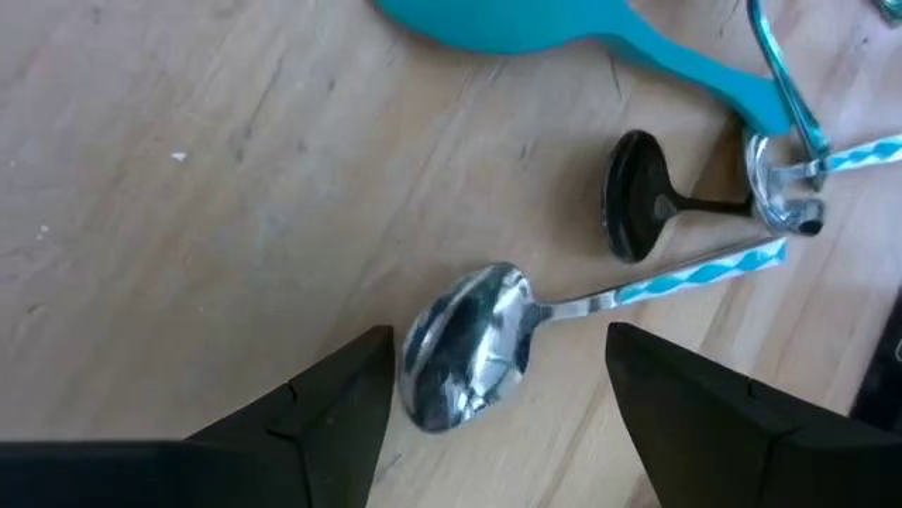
the silver spoon at pixel x=465, y=353 distance from lens: 0.10 m
